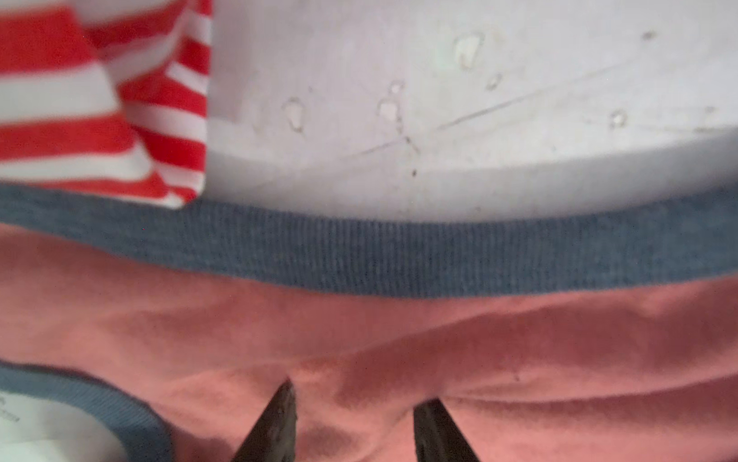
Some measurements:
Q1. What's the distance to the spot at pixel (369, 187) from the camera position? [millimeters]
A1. From where the picture was taken, the spot at pixel (369, 187) is about 67 mm away.

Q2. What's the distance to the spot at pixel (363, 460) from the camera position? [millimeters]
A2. Along the camera's viewing axis, the spot at pixel (363, 460) is 107 mm out.

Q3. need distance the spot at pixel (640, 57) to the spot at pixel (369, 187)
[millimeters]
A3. The distance separating the spot at pixel (640, 57) and the spot at pixel (369, 187) is roughly 52 mm.

